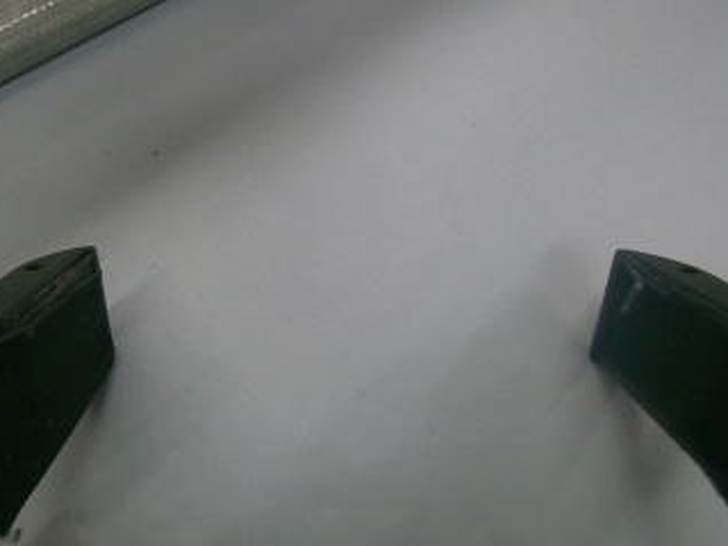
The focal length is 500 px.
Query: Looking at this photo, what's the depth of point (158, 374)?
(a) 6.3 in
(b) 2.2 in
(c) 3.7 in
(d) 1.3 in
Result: c
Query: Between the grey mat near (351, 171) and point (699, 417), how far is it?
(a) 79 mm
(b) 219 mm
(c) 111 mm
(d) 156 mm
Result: a
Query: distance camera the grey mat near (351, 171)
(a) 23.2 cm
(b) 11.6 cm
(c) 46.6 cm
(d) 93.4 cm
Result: b
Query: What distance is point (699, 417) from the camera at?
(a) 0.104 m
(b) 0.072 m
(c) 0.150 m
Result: b
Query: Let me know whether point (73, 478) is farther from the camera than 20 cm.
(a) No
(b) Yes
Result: a
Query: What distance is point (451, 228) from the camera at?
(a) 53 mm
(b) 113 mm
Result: b
